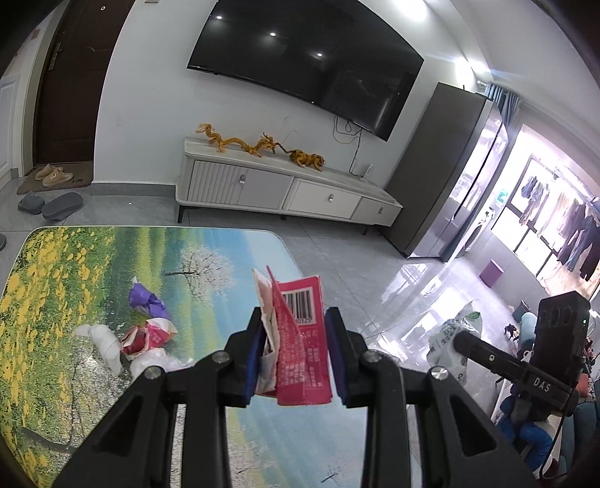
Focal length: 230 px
### From the camera, how far is the spot at x=437, y=268?
224.2cm

### Where along the depth axis is the spot at x=398, y=248, counting from the camera?
206.0cm

### I'm trying to figure out if the spot at x=338, y=189 or the spot at x=349, y=338 is closer to the camera. Which?
the spot at x=349, y=338

### For this image, is the camera closer to the spot at x=278, y=363 or not, when compared with the spot at x=276, y=431?
yes

### How far back from the lens is the spot at x=192, y=350?
25.2cm

